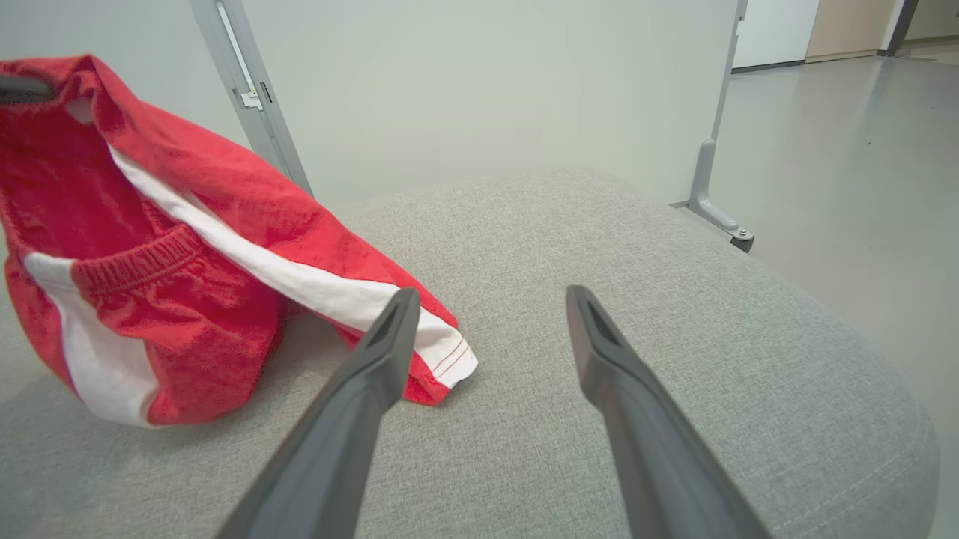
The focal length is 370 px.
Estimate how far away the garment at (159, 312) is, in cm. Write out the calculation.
True span ≈ 15.5 cm
Endpoints: (86, 405), (274, 168)
Span in pixels = √((274 − 86)² + (405 − 168)²) = 303 px
Depth = focal length × true span / span in pixels = 370 × 15.5 / 303 = 18.9 cm
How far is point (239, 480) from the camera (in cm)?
19.4
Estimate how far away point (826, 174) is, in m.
1.249
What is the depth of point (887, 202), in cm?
107.5
